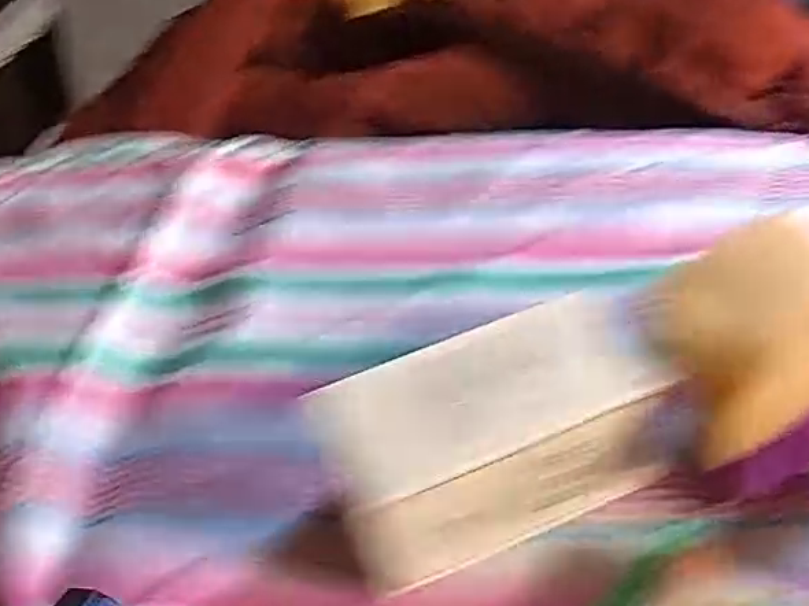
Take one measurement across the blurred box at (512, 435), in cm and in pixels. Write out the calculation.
Real span ≈ 7.1 cm
Edges: (471, 330), (550, 533)
Apparent span = √((550 − 471)² + (533 − 330)²) = 218 px
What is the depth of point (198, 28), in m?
0.589
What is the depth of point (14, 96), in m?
1.056
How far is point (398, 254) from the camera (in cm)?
38.9
